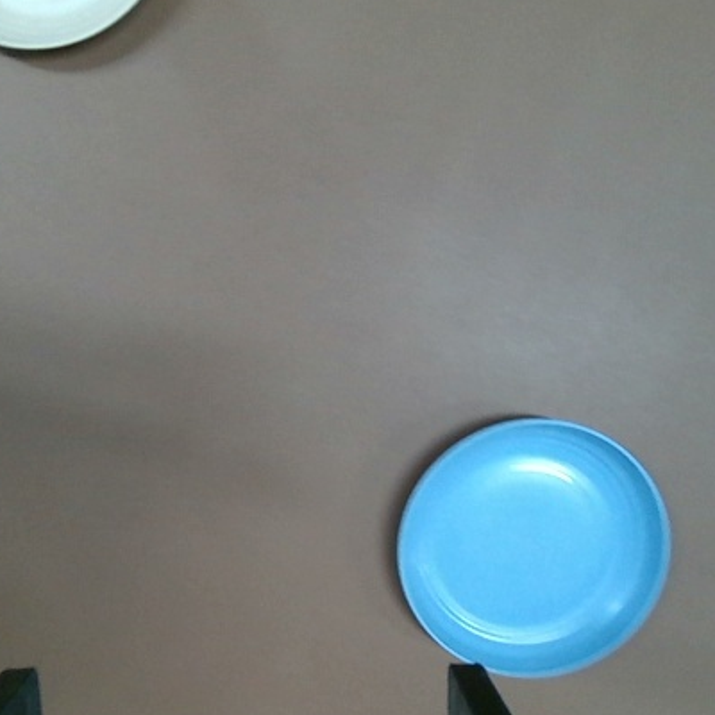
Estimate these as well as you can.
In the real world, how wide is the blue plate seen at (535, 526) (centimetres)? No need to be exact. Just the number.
20
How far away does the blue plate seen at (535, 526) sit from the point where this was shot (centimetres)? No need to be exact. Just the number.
52
